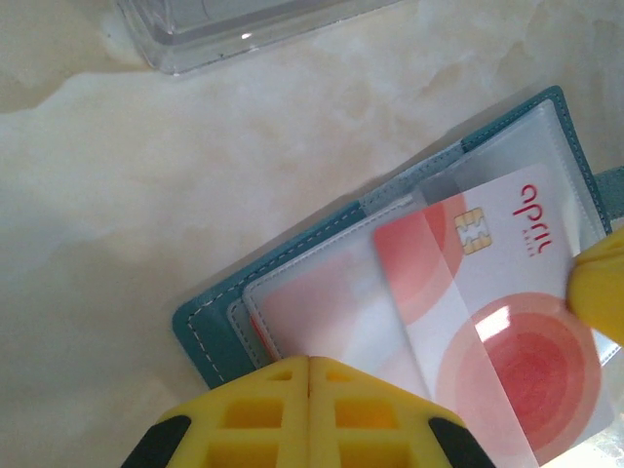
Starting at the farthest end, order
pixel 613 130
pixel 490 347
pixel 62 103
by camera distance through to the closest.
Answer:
pixel 613 130, pixel 490 347, pixel 62 103

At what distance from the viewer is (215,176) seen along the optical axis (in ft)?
0.307

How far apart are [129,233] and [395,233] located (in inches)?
2.54

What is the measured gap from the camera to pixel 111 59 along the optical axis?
3.32 inches

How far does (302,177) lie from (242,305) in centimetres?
3.7

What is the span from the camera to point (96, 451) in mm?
80

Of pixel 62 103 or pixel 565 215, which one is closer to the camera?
pixel 62 103

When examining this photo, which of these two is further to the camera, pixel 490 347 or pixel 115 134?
pixel 490 347

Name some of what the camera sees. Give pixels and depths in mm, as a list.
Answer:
- open card holder (210, 327): 89 mm

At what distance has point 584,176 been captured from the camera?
0.143 m

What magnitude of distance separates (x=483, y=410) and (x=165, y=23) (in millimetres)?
132

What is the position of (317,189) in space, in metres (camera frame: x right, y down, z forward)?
(0.003, -0.013, 0.105)

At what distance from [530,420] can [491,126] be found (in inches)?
3.77

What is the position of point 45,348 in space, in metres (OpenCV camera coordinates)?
(-0.053, 0.023, 0.077)

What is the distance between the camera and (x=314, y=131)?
0.105 m

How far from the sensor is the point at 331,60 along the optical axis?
10.8 cm

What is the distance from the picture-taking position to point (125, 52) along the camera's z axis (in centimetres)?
8.5

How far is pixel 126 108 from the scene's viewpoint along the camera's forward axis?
0.280 ft
